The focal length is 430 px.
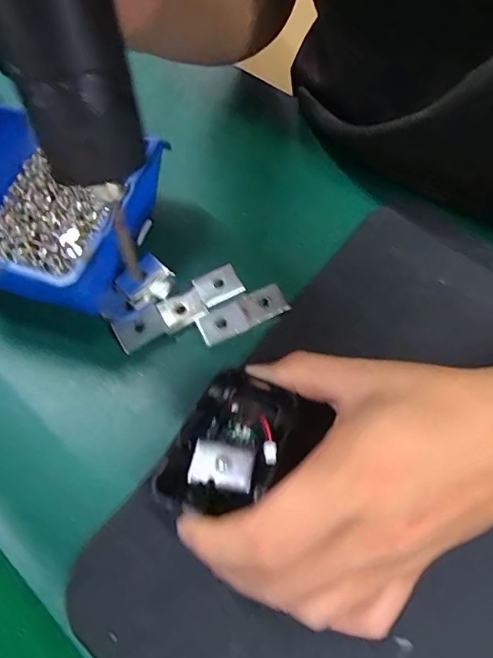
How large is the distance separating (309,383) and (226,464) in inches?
2.08

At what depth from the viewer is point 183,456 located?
0.20 meters

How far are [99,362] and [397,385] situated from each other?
0.17 m

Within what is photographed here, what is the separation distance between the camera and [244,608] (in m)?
0.19

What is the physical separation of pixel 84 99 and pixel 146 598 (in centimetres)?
19.8

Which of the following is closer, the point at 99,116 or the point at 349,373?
the point at 99,116

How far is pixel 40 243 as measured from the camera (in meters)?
0.26

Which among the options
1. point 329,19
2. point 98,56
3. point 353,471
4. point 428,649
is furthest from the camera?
point 329,19

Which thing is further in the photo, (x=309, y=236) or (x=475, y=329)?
(x=309, y=236)

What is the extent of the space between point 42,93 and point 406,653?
9.73 inches

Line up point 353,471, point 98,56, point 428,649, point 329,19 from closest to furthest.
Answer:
1. point 98,56
2. point 353,471
3. point 428,649
4. point 329,19

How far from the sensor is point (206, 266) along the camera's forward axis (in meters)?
0.27

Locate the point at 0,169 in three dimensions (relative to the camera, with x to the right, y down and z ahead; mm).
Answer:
(-153, -100, 265)

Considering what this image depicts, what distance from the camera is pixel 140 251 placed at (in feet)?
0.85

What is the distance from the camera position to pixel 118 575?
0.19m

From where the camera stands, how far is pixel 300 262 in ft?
0.91

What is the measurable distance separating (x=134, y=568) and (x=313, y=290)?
0.18m

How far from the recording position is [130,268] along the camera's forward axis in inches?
10.14

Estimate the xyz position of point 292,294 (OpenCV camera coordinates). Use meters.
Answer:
(0.029, -0.022, 0.263)

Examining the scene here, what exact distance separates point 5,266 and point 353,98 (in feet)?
0.80

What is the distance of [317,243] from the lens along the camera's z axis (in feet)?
0.94

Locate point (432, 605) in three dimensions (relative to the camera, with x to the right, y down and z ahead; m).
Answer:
(0.083, 0.123, 0.191)

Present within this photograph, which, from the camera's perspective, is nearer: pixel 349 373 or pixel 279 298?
pixel 349 373
